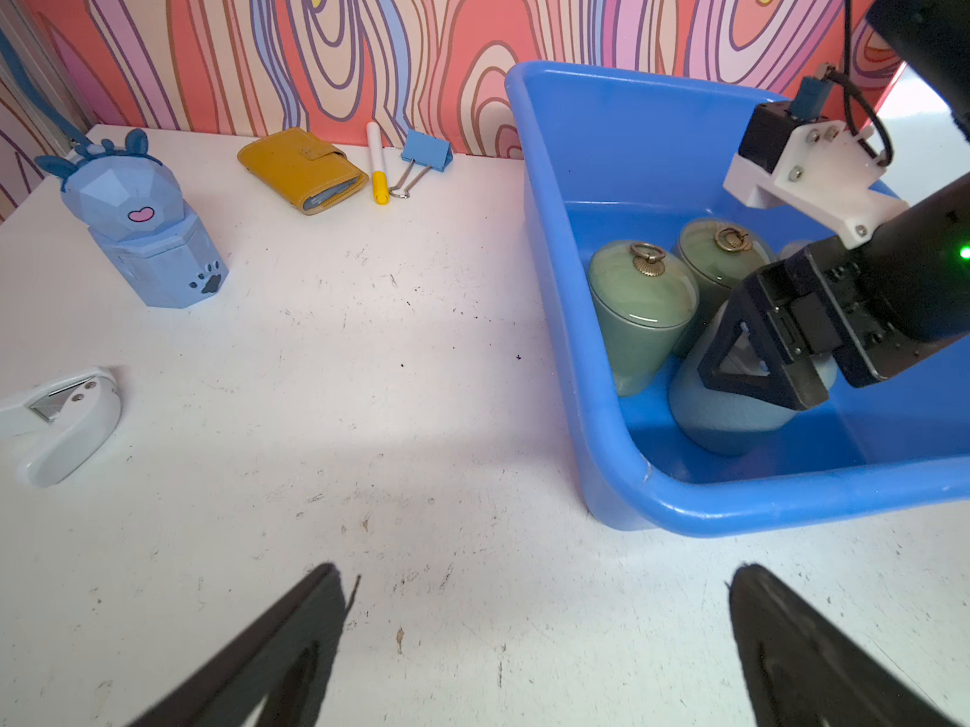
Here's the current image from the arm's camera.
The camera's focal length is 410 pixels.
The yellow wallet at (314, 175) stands 22 mm high.
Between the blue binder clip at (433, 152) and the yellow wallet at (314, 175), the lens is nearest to the yellow wallet.
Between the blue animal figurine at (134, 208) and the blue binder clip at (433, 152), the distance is 280 mm.
